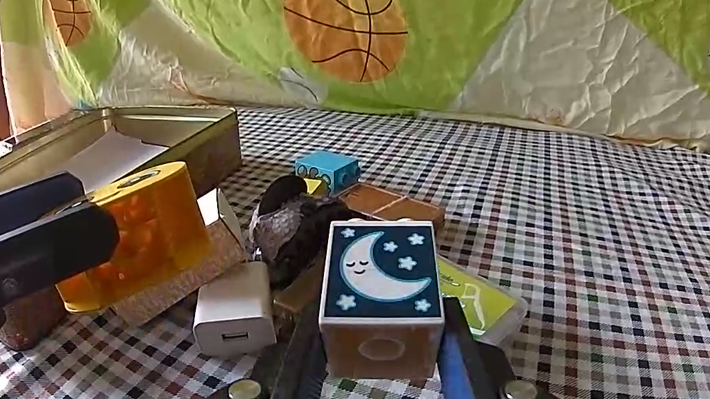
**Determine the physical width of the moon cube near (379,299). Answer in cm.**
3.0 centimeters

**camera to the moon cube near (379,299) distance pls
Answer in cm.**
10.5 centimeters

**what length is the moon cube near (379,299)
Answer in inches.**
1.8 inches

